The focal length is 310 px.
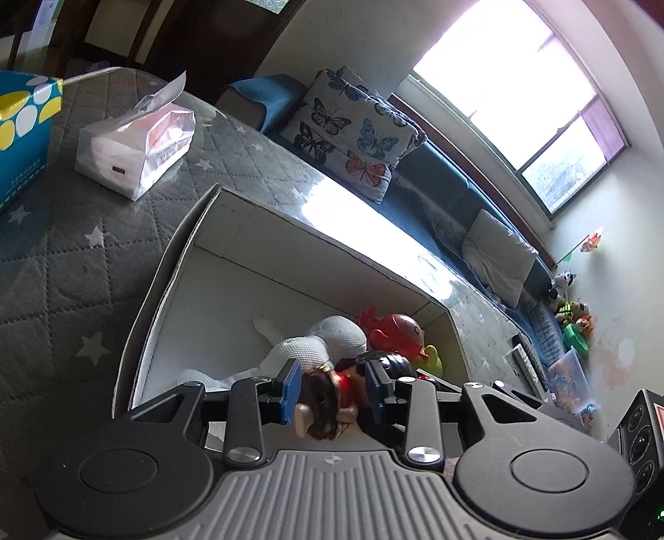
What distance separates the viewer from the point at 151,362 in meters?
0.173

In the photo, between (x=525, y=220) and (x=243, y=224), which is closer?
(x=243, y=224)

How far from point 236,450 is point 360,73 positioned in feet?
6.399

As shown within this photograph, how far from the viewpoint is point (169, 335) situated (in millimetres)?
194

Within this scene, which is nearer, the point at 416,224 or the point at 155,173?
the point at 155,173

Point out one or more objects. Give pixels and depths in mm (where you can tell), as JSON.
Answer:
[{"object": "blue-yellow tissue box", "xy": [21, 129]}, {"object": "butterfly cushion", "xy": [353, 137], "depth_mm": 1385}, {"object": "yellow-green toy", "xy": [432, 359], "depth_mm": 287}, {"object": "white tissue pack", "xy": [137, 150], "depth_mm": 206}, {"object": "white open box", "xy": [233, 233], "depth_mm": 248}, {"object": "red round toy", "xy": [399, 332], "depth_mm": 270}]

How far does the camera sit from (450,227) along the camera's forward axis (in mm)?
1870

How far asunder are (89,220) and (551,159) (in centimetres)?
328.6

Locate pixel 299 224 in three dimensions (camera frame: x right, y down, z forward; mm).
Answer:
(-30, -56, 252)

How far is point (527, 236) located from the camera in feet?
7.574

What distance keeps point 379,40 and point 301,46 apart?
45.6cm

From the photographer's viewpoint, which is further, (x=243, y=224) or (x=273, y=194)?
(x=273, y=194)

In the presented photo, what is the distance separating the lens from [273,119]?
1.137 metres

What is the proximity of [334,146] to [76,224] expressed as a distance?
1373mm

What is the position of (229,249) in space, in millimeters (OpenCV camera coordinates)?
(-93, -38, 259)

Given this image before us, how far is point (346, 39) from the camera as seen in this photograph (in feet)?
4.416

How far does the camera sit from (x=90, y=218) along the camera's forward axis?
200 mm

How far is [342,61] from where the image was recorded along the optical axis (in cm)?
143.9
